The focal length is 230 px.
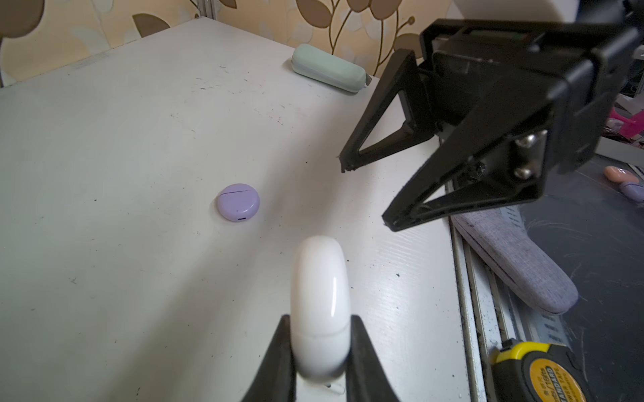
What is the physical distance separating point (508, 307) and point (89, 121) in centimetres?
62.5

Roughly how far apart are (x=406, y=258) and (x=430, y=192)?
0.208 m

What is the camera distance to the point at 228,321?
215mm

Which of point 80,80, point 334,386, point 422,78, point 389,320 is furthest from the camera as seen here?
point 80,80

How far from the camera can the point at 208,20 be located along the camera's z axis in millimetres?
651

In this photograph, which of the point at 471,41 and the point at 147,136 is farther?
the point at 147,136

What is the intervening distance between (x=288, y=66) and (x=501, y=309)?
61.0 cm

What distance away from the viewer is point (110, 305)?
0.671ft

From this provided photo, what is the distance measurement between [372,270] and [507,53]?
0.228 m

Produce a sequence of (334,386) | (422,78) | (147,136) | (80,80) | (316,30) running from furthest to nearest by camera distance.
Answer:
(316,30), (80,80), (147,136), (334,386), (422,78)

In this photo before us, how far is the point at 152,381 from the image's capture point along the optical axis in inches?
7.11

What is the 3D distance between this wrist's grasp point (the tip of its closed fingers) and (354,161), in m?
0.109

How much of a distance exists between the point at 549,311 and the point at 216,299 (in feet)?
1.197

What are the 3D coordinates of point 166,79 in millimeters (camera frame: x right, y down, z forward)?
(-299, -217, 432)

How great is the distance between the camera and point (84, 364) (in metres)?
0.179

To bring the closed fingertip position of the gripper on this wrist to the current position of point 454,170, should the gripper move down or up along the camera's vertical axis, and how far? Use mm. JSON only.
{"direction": "up", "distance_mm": 64}

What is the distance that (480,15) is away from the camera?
121 millimetres

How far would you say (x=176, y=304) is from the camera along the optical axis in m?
0.215

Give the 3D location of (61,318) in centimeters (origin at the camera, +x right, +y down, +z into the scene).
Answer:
(-22.4, 9.5, 19.3)

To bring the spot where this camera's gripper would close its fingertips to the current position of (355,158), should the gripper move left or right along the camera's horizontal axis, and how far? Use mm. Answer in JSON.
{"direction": "right", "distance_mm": 25}

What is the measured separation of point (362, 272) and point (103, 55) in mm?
616

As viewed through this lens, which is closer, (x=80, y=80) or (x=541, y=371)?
(x=541, y=371)

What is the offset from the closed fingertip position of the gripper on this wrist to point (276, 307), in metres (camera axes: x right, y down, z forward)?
(-0.045, 0.052, 0.136)

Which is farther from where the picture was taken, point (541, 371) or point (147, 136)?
point (147, 136)

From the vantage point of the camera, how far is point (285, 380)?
6.5cm

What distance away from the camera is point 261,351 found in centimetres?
20.6

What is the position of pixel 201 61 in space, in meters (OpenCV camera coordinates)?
(-0.267, -0.289, 0.499)
